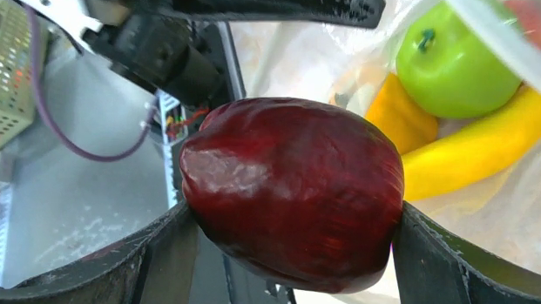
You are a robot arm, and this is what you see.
Operator: If you measured straight from the yellow banana at pixel (480, 144) to the dark red apple at pixel (291, 191) with a ruler, what would you get?
1: 3.7 in 2: 6.7 in 3: 11.9 in 4: 21.4 in
Robot: 2
